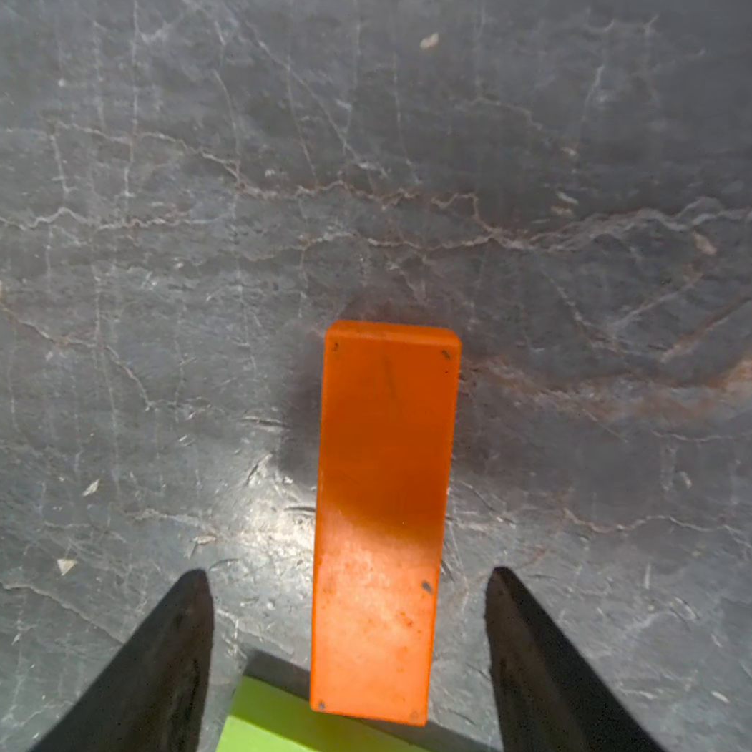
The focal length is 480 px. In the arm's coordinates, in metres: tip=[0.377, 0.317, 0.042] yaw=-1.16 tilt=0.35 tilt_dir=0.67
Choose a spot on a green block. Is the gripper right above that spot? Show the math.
Green block: at (283, 740)
Going straight down, the gripper lands at: (358, 573)
Error right in the picture ≈ -0.019 m
Error up in the picture ≈ -0.048 m
Picture right, in the arm's axes = (cos(yaw), sin(yaw)) = (cos(-1.16), sin(-1.16)) = (0.399, -0.917)
Picture up, in the arm's axes = (-sin(yaw), cos(yaw)) = (0.917, 0.399)
Move = error right * picture right + error up * picture up = -0.019 * (0.399, -0.917) + (-0.048) * (0.917, 0.399) = (-0.052, -0.002) m
New position = tip + move = (0.377, 0.317) + (-0.052, -0.002) = (0.325, 0.315) m
Length of the move = sqrt((-0.052)^2 + (-0.002)^2) = 0.052 m
Lined up (within 0.02 m)? 0.052 >= 0.02, so no
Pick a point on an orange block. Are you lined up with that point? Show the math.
Orange block: at (388, 364)
Going straight down, the gripper lands at: (358, 573)
Error right in the picture ≈ 0.005 m
Error up in the picture ≈ 0.045 m
Picture right, in the arm's axes = (cos(yaw), sin(yaw)) = (cos(-1.16), sin(-1.16)) = (0.399, -0.917)
Picture up, in the arm's axes = (-sin(yaw), cos(yaw)) = (0.917, 0.399)
Move = error right * picture right + error up * picture up = 0.005 * (0.399, -0.917) + 0.045 * (0.917, 0.399) = (0.043, 0.013) m
New position = tip + move = (0.377, 0.317) + (0.043, 0.013) = (0.420, 0.330) m
Length of the move = sqrt(0.043^2 + 0.013^2) = 0.045 m
Lined up (within 0.02 m)? 0.045 >= 0.02, so no
